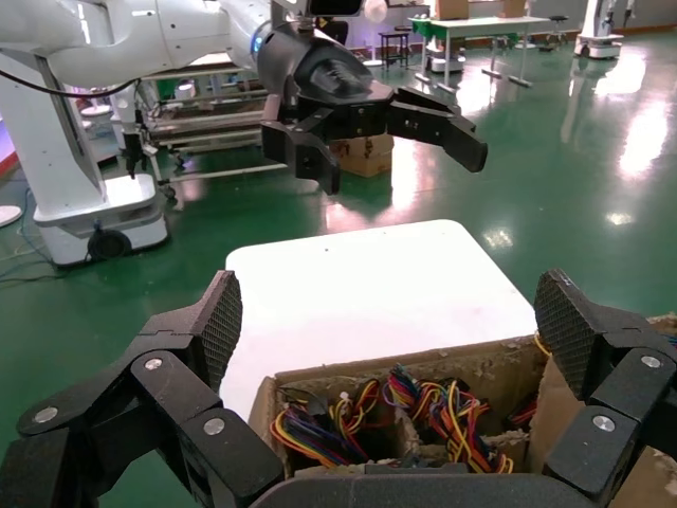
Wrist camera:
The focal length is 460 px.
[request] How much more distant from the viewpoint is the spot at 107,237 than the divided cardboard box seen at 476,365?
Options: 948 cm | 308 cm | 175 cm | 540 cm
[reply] 175 cm
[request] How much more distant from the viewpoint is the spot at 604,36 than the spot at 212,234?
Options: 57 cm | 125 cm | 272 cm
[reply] 272 cm
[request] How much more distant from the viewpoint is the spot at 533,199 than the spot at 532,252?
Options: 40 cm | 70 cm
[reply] 40 cm
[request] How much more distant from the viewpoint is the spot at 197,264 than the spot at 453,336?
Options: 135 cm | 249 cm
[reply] 135 cm
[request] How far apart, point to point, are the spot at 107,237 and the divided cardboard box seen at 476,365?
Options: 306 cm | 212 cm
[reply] 212 cm
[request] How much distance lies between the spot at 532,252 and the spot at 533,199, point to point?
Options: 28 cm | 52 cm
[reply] 52 cm
